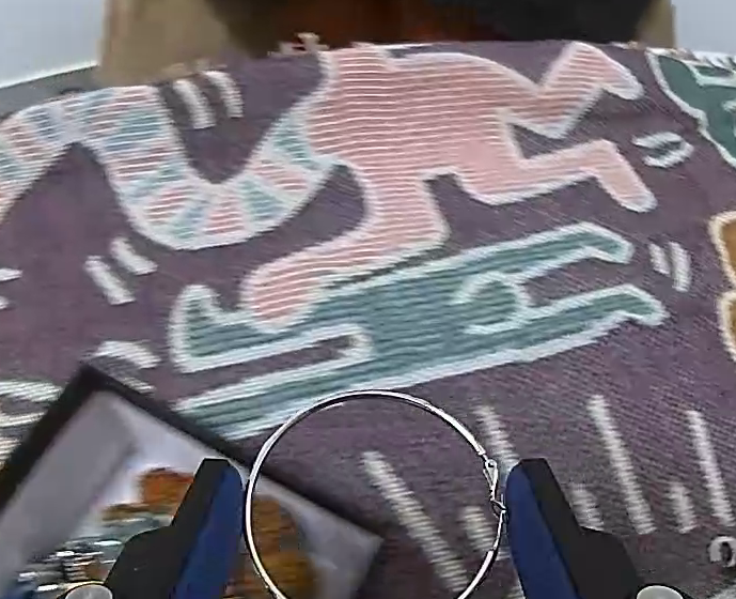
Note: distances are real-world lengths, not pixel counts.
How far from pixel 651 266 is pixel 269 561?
0.236 meters

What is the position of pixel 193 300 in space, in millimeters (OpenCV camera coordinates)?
(-75, 0, 276)

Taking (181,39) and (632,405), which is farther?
(181,39)

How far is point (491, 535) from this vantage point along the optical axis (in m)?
0.221

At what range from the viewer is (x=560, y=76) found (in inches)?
14.35

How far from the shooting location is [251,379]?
9.99 inches

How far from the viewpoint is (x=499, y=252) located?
307 mm

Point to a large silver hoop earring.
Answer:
(365, 397)

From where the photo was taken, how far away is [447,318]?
27.9cm

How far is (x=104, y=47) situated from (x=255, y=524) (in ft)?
1.555

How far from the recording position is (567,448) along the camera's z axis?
0.802ft

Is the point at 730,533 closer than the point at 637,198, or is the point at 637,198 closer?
the point at 730,533

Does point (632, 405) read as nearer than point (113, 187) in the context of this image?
Yes

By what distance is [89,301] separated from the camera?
0.888 feet

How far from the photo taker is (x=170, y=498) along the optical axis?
0.184 metres

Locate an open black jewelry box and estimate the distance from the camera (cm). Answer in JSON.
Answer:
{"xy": [13, 480], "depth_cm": 16.7}

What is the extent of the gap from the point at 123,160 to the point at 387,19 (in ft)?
1.167

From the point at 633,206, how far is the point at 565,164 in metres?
0.046

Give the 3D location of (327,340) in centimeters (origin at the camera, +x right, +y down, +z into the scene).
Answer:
(-1.7, 1.7, 26.8)
